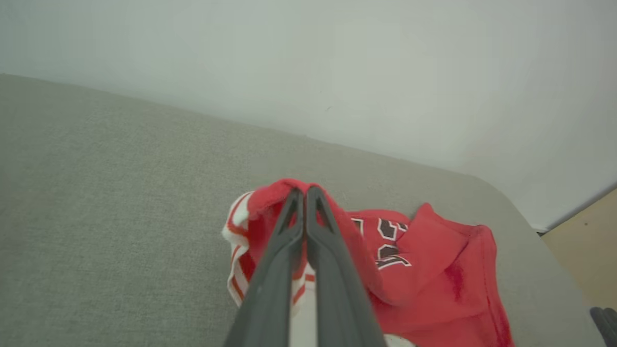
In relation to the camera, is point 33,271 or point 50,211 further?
point 50,211

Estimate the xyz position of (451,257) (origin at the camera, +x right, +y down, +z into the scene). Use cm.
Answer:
(18.7, 11.0, 32.2)

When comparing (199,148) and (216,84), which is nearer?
(199,148)

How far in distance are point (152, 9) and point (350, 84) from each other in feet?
1.369

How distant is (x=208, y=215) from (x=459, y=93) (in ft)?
2.179

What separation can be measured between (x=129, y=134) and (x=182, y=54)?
0.265 m

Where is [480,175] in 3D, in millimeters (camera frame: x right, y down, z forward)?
(572, 7, 838)

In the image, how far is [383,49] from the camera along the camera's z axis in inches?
21.85

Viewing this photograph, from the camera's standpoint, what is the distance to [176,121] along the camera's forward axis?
1.243 ft

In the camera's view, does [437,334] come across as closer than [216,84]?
Yes

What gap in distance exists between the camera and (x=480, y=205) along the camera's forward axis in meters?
0.504

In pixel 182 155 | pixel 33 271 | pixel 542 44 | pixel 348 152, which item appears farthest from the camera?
pixel 542 44

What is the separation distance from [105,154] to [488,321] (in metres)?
0.486

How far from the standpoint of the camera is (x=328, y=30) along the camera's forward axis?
1.696 feet

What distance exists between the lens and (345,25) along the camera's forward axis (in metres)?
0.516

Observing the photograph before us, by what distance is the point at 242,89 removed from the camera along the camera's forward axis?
56.8 cm

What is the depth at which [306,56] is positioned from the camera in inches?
21.37

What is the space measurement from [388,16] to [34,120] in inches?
23.66

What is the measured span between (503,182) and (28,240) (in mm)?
1153

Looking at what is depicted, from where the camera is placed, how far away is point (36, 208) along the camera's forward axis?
0.211m

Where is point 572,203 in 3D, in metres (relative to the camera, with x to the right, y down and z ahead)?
(1.111, 0.124, 1.024)

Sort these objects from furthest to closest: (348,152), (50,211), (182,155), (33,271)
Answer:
(348,152), (182,155), (50,211), (33,271)

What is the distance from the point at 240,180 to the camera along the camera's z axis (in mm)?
323
